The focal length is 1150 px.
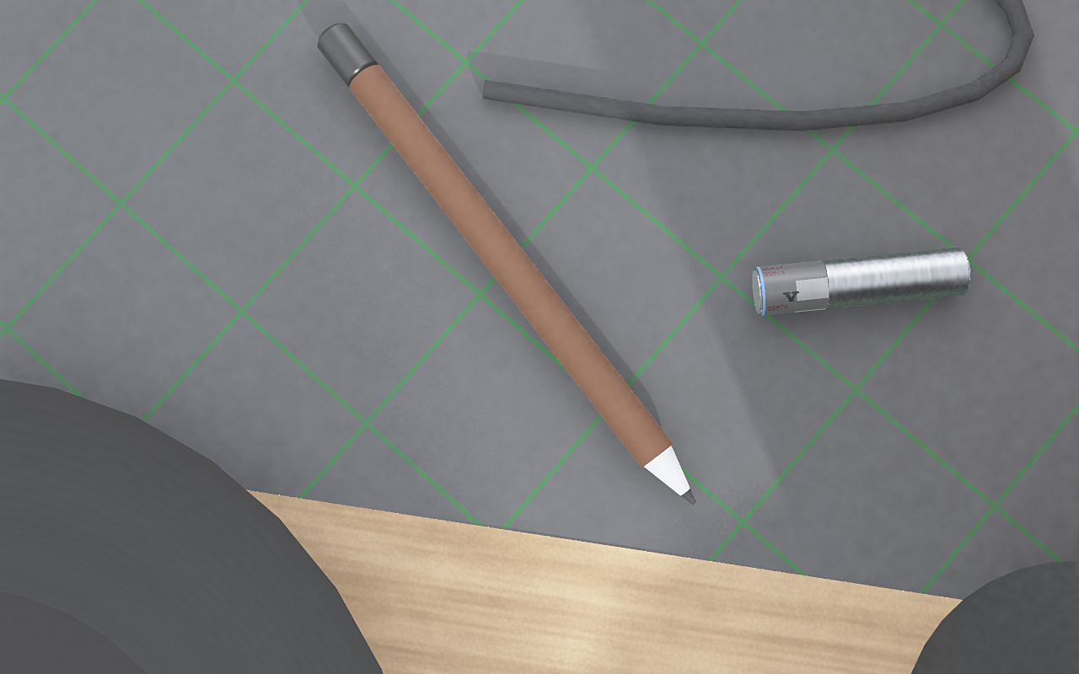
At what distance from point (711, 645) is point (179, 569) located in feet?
0.37

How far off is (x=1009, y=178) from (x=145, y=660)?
0.21m

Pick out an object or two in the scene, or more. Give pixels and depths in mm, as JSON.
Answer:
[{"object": "battery", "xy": [861, 280], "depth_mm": 241}]

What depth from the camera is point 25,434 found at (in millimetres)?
240

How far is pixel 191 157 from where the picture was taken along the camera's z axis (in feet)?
0.86

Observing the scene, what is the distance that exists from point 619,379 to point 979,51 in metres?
0.11

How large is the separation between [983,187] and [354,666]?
169 millimetres

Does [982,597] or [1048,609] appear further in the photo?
[982,597]

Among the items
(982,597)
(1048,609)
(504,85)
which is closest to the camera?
(1048,609)

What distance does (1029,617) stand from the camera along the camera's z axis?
0.21 metres

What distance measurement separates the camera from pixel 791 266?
0.800 feet

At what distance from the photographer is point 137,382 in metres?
0.26

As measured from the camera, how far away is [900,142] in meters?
0.26

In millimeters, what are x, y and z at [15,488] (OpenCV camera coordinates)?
(-110, 32, 242)

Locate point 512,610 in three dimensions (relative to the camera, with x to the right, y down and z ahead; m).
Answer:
(-0.006, 0.059, 0.246)

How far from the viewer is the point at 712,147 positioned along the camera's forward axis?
25.6cm

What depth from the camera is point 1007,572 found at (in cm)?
24.3
